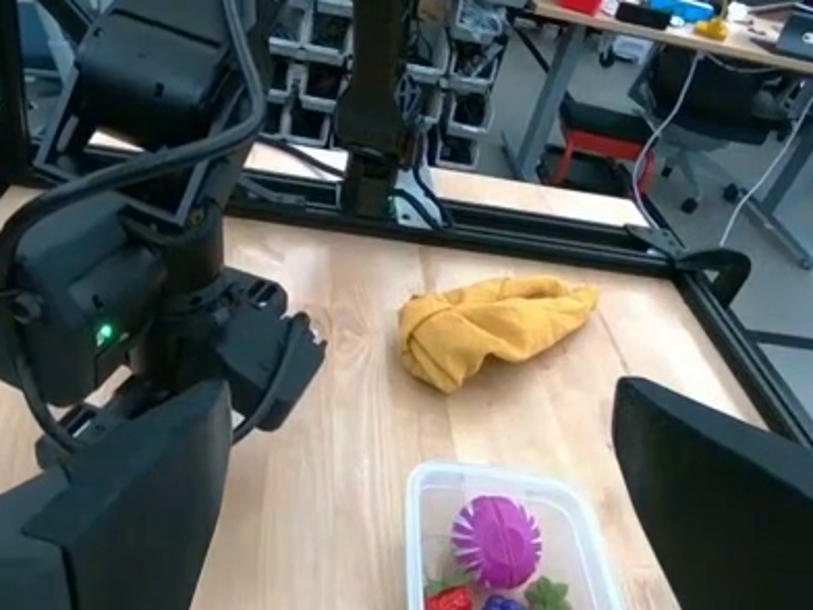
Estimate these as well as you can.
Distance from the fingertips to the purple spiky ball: 32.8 cm.
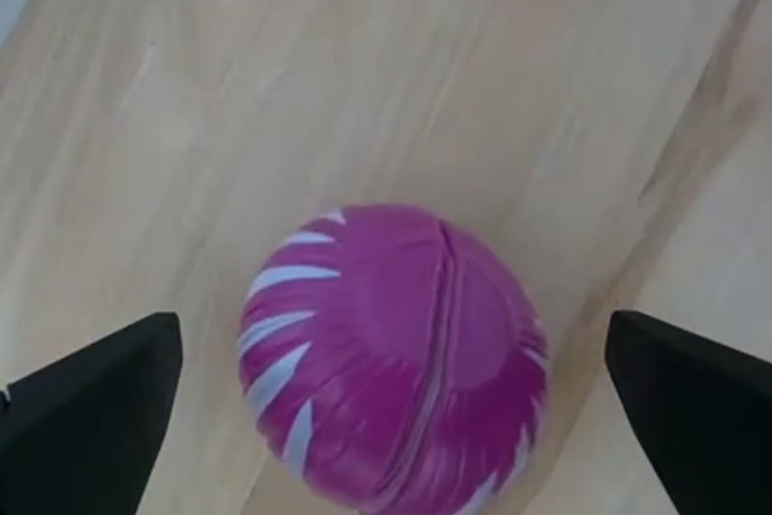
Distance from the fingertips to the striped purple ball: 1.7 cm.
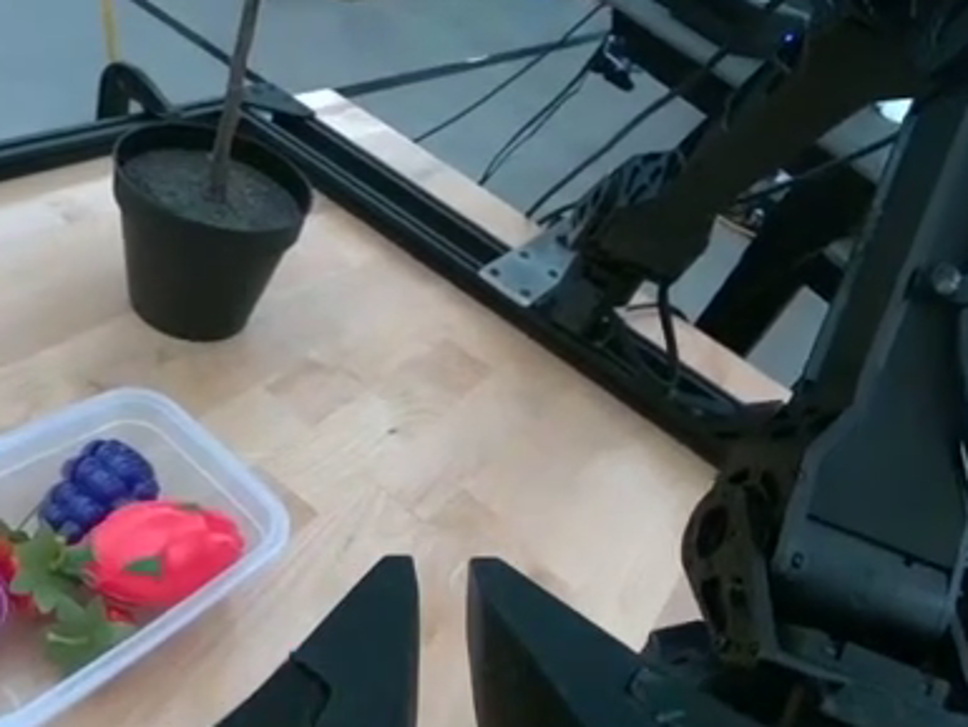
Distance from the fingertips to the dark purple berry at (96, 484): 30.0 cm.
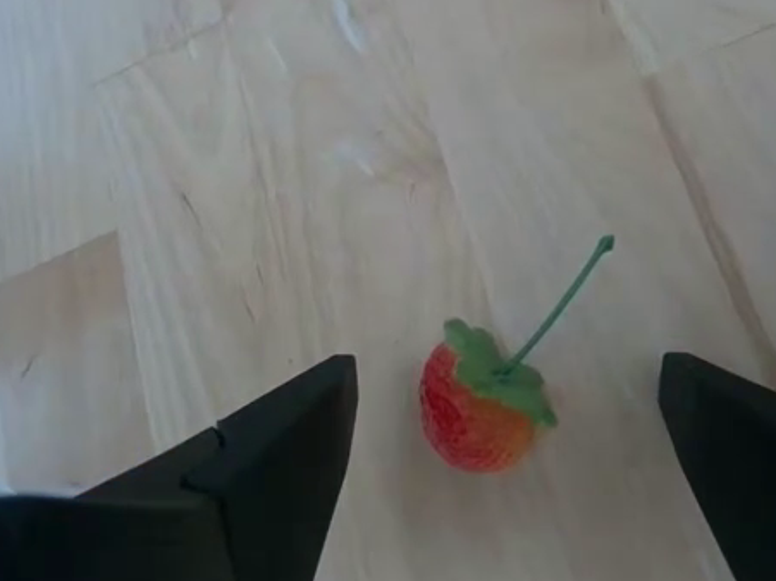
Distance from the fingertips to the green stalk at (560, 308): 1.7 cm.
